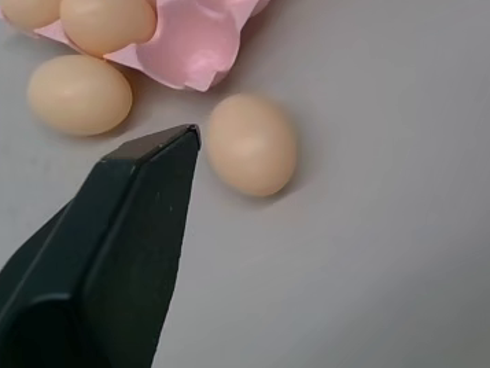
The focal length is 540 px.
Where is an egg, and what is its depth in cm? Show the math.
Location: (250, 132)
Opposite edges: (251, 95), (251, 195)
Size in pixels = 195 - 95 = 100 px
True size: about 4.3 cm
Depth = focal length * true size / size in pixels = 540 * 4.3 / 100 = 23.2 cm
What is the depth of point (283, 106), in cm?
26.6
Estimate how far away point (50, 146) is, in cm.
26.7
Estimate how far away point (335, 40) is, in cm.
28.4
